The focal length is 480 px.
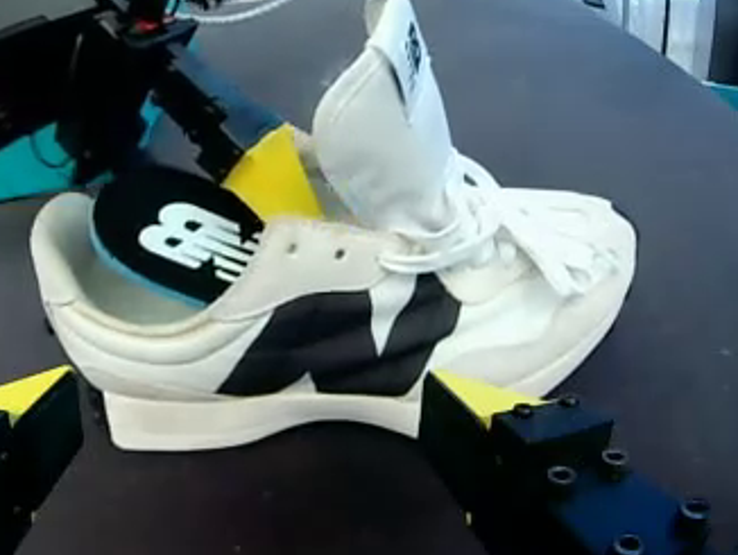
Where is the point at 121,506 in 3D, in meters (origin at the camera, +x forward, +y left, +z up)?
(0.190, 0.109, -0.116)

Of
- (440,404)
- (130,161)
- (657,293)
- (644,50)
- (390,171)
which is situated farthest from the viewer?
(644,50)

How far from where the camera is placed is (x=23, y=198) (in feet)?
1.284

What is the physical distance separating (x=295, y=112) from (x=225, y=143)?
1.047 ft

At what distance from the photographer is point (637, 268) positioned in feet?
0.891

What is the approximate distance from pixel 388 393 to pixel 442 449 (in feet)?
0.309

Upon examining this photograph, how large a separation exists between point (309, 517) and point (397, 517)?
3.8cm

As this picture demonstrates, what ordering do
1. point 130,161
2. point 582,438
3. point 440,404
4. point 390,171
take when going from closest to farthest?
point 582,438 < point 440,404 < point 390,171 < point 130,161

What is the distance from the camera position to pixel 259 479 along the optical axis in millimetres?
205

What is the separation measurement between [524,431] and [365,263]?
0.106 meters

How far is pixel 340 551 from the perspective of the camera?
0.180 m

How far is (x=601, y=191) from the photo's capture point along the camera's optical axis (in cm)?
32.6

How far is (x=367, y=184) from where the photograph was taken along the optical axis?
15.9 cm

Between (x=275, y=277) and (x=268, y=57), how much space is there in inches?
20.39

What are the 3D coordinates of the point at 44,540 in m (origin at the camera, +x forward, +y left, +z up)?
(0.171, 0.145, -0.140)

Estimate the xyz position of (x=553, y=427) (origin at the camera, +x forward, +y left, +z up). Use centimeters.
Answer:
(7.5, -3.2, -2.6)

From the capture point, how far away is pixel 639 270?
270 mm

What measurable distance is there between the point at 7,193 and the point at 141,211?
375 mm

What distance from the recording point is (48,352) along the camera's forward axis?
0.256 meters

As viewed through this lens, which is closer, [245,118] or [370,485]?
[245,118]

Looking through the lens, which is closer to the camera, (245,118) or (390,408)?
(245,118)

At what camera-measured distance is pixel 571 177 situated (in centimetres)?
33.8

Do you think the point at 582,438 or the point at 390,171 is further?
the point at 390,171
